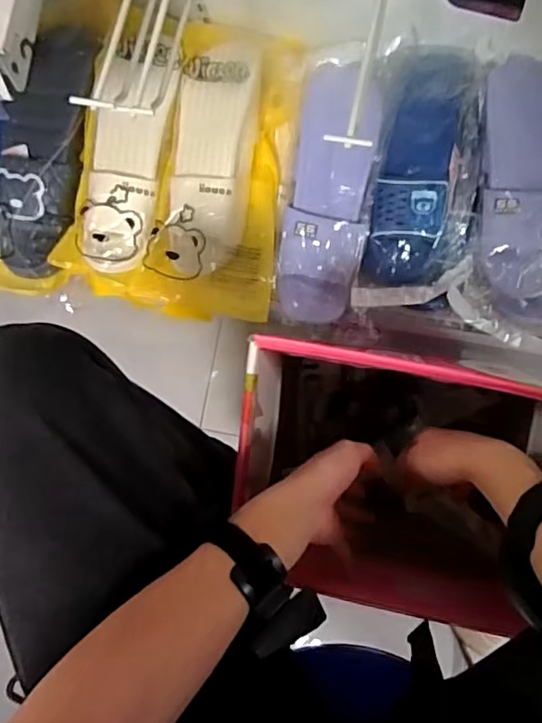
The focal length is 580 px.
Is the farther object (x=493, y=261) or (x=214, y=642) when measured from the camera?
(x=493, y=261)

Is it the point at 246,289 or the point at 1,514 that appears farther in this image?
the point at 246,289

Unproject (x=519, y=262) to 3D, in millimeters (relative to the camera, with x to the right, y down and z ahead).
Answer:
(332, -132, 769)

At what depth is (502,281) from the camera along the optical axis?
78.3cm

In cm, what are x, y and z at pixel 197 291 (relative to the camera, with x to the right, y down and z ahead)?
(-10.2, -9.8, 83.9)

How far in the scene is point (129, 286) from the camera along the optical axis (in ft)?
2.804

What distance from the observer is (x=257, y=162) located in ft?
2.764

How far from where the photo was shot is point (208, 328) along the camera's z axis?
1051 mm

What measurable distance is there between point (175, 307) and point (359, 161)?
33.0 cm

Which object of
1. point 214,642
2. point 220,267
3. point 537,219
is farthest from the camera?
point 220,267

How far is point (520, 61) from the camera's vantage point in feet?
2.546

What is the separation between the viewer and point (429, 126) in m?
0.725

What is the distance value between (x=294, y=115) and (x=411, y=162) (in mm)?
205

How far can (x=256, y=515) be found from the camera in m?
0.439

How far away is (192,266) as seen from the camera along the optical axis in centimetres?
82.3

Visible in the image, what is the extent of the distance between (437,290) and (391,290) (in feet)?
0.209

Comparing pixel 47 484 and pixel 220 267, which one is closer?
pixel 47 484

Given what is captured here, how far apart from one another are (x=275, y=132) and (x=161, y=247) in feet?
0.762

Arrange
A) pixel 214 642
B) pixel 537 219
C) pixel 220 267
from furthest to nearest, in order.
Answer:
pixel 220 267, pixel 537 219, pixel 214 642

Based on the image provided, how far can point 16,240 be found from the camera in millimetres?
847

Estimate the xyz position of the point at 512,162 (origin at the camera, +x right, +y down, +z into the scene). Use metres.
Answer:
(0.322, -0.264, 0.774)

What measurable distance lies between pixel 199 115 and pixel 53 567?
2.123 feet

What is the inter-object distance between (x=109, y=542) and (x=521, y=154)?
69.9 centimetres
